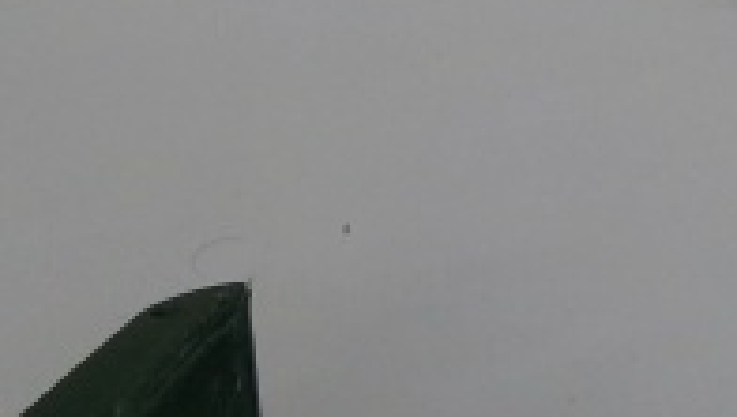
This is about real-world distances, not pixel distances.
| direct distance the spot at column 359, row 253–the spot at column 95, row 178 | 8 cm |
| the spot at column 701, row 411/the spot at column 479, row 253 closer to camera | the spot at column 701, row 411 |
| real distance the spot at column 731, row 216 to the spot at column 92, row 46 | 22 cm |
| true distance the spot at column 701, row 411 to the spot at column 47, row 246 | 18 cm |
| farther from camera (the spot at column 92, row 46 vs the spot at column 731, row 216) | the spot at column 92, row 46 |
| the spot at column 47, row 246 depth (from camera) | 24 cm |
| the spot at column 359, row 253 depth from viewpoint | 23 cm |
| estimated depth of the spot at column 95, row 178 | 26 cm |
